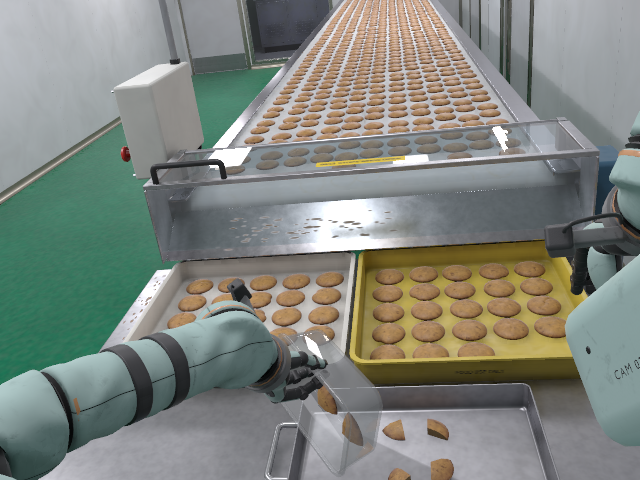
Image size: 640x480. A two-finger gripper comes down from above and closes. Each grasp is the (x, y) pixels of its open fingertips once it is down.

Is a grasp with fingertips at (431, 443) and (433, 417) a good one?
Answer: Yes

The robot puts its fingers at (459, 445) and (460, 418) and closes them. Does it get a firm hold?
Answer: No

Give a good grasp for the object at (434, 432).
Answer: [[436, 445], [440, 416]]

